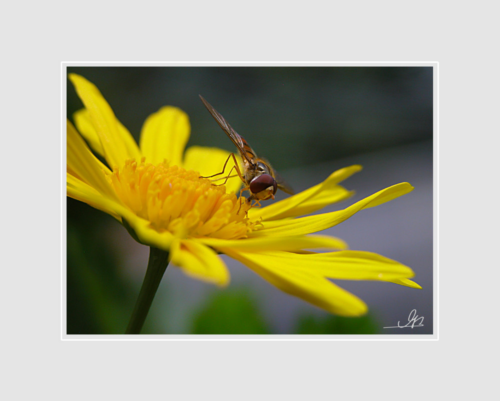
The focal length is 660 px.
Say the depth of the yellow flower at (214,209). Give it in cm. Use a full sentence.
The photo places the yellow flower at (214,209) at a depth of 8.4 cm.
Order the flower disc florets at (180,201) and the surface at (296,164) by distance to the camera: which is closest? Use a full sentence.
Of the flower disc florets at (180,201) and the surface at (296,164), the shallower in depth is the flower disc florets at (180,201).
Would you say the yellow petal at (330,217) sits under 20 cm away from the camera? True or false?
true
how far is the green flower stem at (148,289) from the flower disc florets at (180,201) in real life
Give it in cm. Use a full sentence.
As the crow flies, the flower disc florets at (180,201) to the green flower stem at (148,289) is 1.1 cm.
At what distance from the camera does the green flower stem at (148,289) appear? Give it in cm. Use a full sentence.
From where the picture was taken, the green flower stem at (148,289) is about 7.9 cm away.
